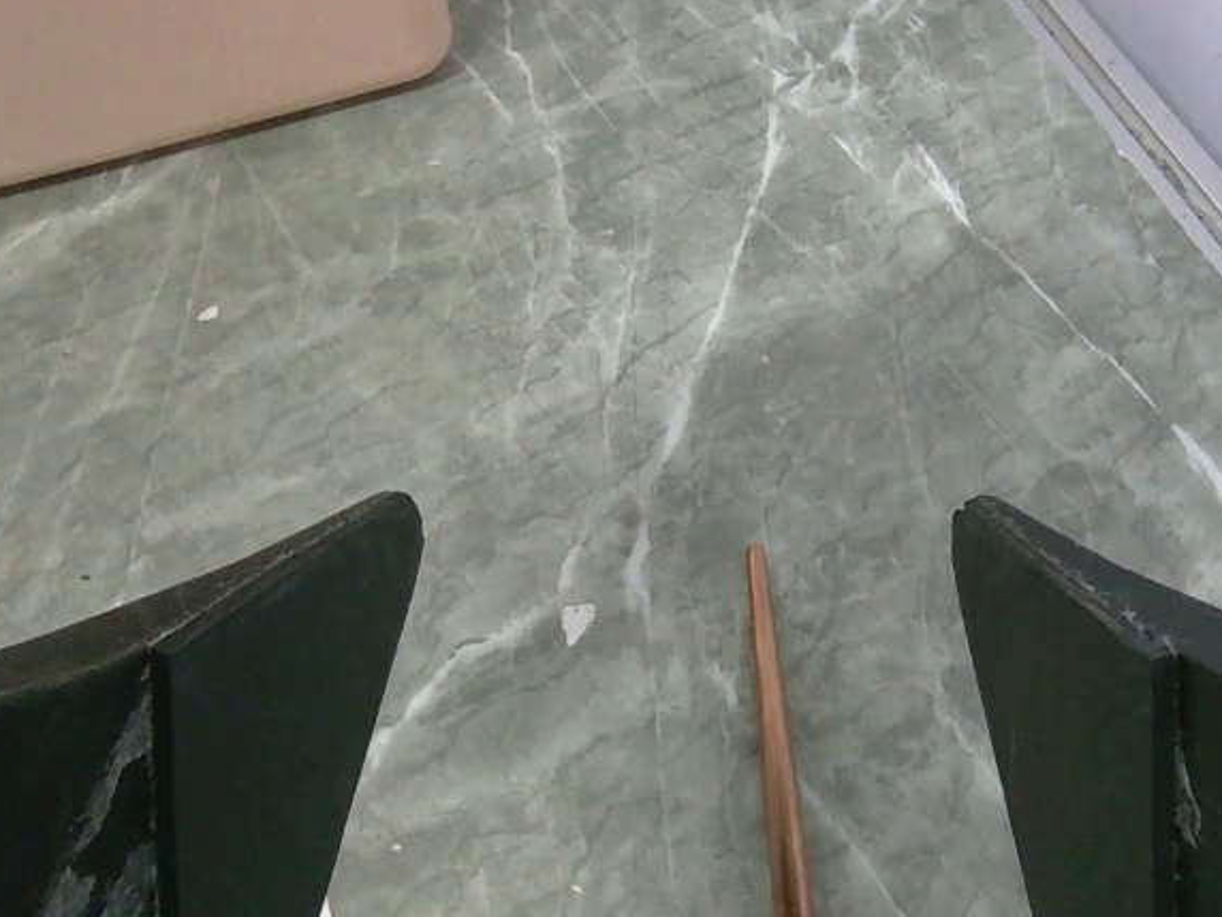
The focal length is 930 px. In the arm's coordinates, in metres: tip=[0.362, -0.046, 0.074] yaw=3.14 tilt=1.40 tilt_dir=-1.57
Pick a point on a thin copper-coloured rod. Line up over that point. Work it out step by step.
Thin copper-coloured rod: at (780, 749)
Where the gripper would land: (702, 636)
Offset right in the picture: about 0.017 m
Offset up in the picture: about -0.024 m
Picture right, in the arm's axes = (cos(yaw), sin(yaw)) = (cos(3.14), sin(3.14)) = (-1.000, 0.002)
Picture up, in the arm's axes = (-sin(yaw), cos(yaw)) = (-0.002, -1.000)
Move = offset right * picture right + offset up * picture up = 0.017 * (-1.000, 0.002) + (-0.024) * (-0.002, -1.000) = (-0.017, 0.024) m
New position = tip + move = (0.362, -0.046) + (-0.017, 0.024) = (0.345, -0.022) m
Length of the move = sqrt((-0.017)^2 + 0.024^2) = 0.029 m
Lined up to begin with (within 0.02 m)? 0.029 >= 0.02, so no
